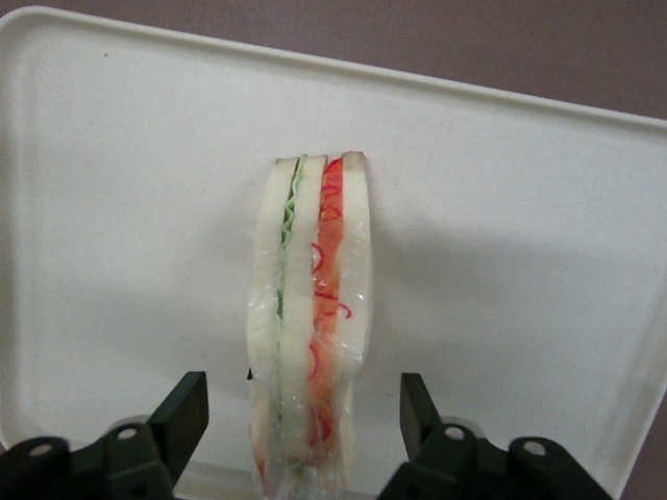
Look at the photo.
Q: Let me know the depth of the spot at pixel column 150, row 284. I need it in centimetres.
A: I'd estimate 23.3 centimetres.
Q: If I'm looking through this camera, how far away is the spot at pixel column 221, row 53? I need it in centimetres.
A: Estimated at 20.1 centimetres.
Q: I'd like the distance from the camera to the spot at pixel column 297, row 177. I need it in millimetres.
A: Depth: 193 millimetres.
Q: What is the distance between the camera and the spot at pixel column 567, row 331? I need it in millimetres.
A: Looks like 227 millimetres.
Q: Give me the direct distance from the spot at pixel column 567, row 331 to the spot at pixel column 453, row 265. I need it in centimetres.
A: Approximately 7.7 centimetres.
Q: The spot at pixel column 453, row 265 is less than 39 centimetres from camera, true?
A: Yes.
